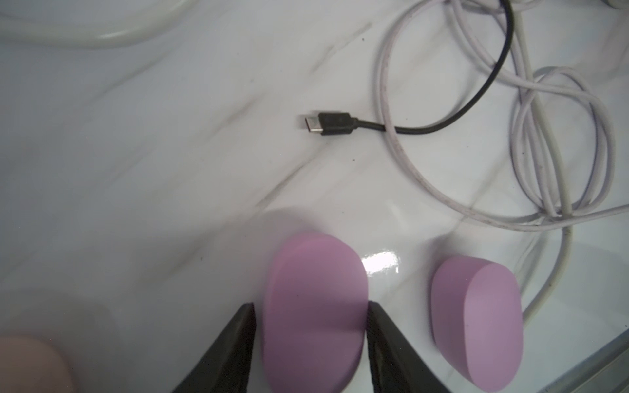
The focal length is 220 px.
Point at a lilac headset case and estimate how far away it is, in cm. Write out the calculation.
Pixel: (475, 291)
Edges: (432, 327), (522, 320)
Span in pixels = √((522 - 432)² + (327 - 320)²) = 90 px
Real span ≈ 4.4 cm
Depth = focal length × real span / span in pixels = 220 × 4.4 / 90 = 10.8 cm
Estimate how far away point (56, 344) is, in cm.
7.9
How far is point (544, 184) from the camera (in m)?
0.147
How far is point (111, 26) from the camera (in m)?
0.084
